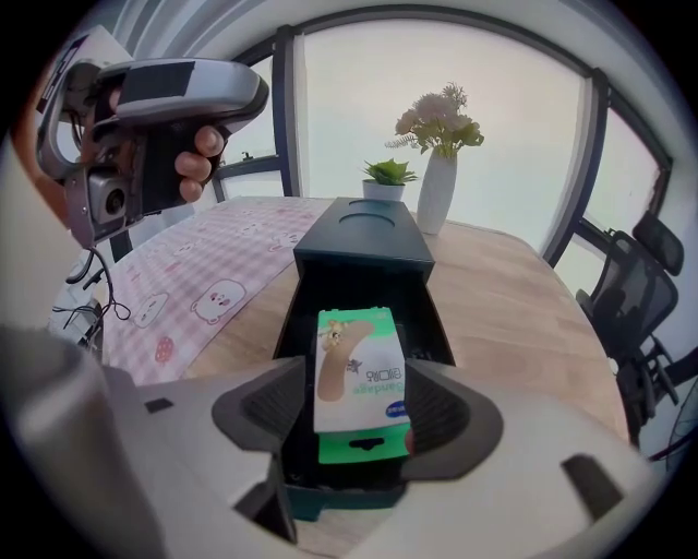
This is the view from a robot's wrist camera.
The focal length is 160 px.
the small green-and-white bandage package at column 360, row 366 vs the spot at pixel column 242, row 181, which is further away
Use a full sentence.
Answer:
Between the small green-and-white bandage package at column 360, row 366 and the spot at pixel column 242, row 181, the more distant from the lens is the spot at pixel column 242, row 181.
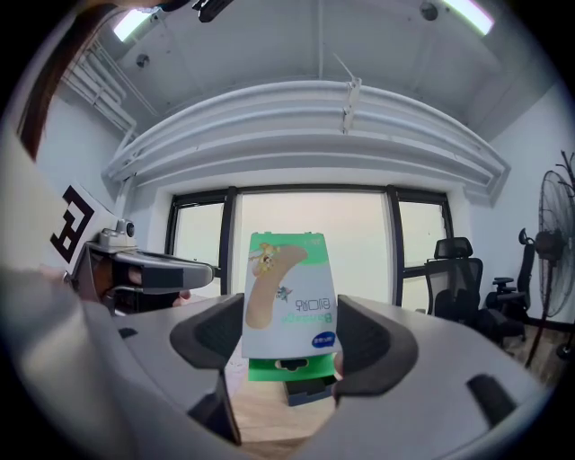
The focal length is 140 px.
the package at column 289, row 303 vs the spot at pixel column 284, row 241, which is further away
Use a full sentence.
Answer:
Between the package at column 289, row 303 and the spot at pixel column 284, row 241, the more distant from the lens is the spot at pixel column 284, row 241.
